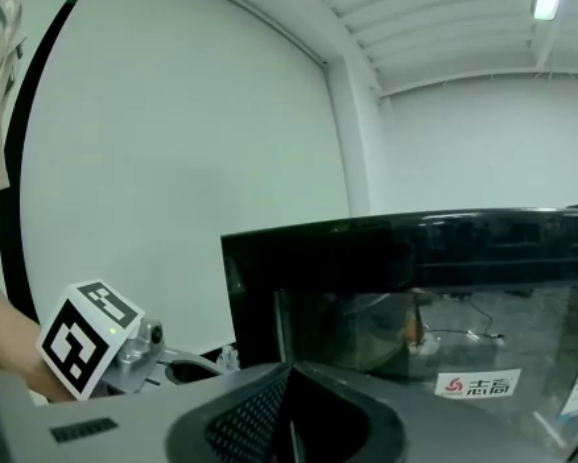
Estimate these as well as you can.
how far past the spot at column 127, row 346 is the spot at column 313, row 184, depth-wise
A) 0.57 meters B) 2.14 meters C) 1.10 meters
C) 1.10 meters
Guess how far the spot at column 385, row 169 is from the lens.
A) 3.10 meters B) 1.89 meters
B) 1.89 meters
From the spot at column 292, row 83, how far is the spot at column 127, row 346?
A) 0.82 meters B) 1.53 meters
B) 1.53 meters
Does the spot at column 363, row 115 sit beyond the 2.8 meters mark from the camera?
A) Yes B) No
B) No
